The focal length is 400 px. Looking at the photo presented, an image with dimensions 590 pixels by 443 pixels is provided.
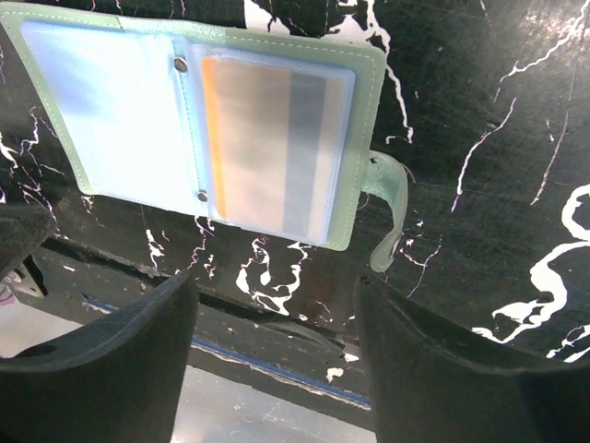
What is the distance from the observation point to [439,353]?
0.075m

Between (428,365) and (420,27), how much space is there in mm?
104

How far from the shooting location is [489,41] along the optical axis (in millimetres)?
127

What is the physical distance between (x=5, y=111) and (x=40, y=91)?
0.150ft

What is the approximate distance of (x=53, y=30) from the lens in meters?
0.162

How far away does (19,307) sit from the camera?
43.0cm

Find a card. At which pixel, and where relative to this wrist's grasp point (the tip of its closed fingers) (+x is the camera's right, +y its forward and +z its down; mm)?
[275, 148], offset (-1, 20, -52)

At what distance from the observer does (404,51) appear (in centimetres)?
13.5

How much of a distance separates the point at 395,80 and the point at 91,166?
0.162m

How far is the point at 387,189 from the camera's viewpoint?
174 millimetres

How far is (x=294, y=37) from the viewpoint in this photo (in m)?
0.142

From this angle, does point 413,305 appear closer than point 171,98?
Yes

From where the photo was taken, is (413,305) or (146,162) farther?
(146,162)

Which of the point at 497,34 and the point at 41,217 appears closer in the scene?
the point at 497,34

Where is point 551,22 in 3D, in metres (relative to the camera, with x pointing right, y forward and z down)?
(0.075, 0.119, -0.058)

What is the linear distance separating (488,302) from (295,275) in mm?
105

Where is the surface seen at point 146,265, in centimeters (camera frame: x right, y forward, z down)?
(-10.9, 28.6, 3.2)

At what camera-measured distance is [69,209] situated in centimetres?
26.3
